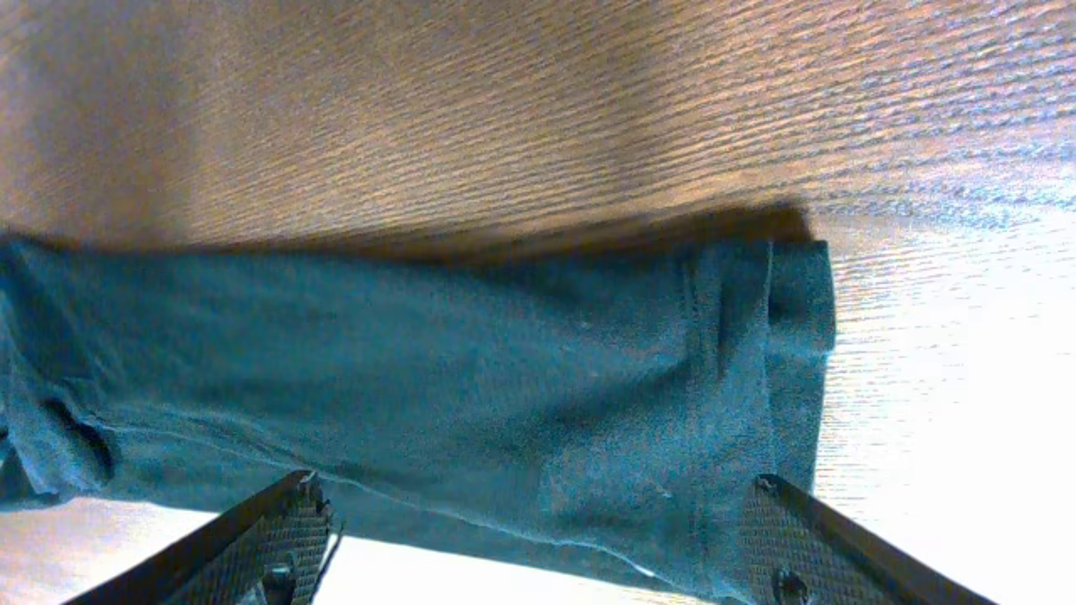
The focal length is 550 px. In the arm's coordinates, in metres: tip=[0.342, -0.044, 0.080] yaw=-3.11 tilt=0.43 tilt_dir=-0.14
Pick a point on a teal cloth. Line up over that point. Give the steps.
Teal cloth: at (540, 410)
Where the gripper would land: (642, 335)
Error right in the image ≈ -0.035 m
Error up in the image ≈ -0.037 m
Image right, in the arm's axes = (cos(yaw), sin(yaw)) = (cos(-3.11), sin(-3.11)) = (-1.000, -0.032)
Image up, in the arm's axes = (-sin(yaw), cos(yaw)) = (0.032, -1.000)
Move = error right · image right + error up · image up = -0.035 · (-1.000, -0.032) + (-0.037) · (0.032, -1.000) = (0.034, 0.038) m
Goal = tip + move = (0.342, -0.044) + (0.034, 0.038) = (0.376, -0.006) m
Length of the move = √(0.034² + 0.038²) = 0.051 m
Lined up to begin with (within 0.02 m)? 0.051 ≥ 0.02, so no
